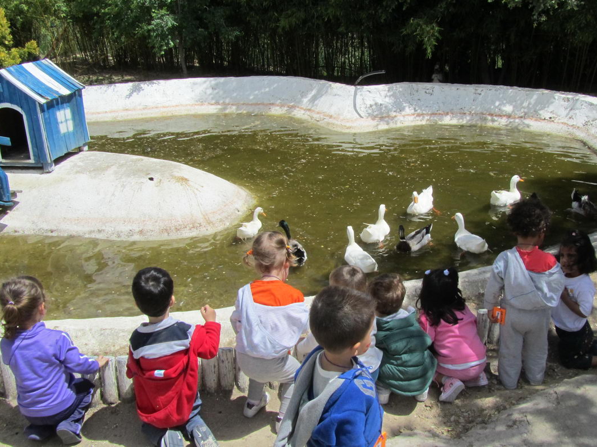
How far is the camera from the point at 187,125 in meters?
14.2

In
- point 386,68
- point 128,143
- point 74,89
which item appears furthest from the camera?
point 386,68

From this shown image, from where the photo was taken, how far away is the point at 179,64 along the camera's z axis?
21.9 metres

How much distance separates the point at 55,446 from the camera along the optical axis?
354 cm

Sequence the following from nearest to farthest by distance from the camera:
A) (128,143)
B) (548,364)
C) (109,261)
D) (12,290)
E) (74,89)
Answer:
1. (12,290)
2. (548,364)
3. (109,261)
4. (74,89)
5. (128,143)

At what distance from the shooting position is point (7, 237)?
7.73 metres

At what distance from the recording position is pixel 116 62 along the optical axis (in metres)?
22.7

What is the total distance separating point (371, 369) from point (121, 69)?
70.5 ft

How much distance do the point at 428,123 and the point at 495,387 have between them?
10.2 m

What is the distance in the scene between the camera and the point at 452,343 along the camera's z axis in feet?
12.5

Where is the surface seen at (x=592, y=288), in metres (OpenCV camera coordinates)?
(2.08, 0.46, 3.99)

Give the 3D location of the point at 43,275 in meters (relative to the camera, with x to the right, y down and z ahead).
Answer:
(-2.93, 0.60, 6.73)

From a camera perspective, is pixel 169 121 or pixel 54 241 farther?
pixel 169 121

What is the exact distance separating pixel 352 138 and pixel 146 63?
12.8 meters

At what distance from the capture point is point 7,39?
29.8ft

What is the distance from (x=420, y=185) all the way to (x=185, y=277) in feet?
14.2

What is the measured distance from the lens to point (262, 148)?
38.2 ft

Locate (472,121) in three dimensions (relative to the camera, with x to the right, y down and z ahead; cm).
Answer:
(400, -235, 1307)

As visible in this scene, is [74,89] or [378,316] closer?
[378,316]

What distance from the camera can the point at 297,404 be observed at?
97.4 inches

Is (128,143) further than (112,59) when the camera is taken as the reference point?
No

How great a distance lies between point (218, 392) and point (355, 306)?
189 centimetres

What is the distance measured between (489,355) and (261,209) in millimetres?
4094
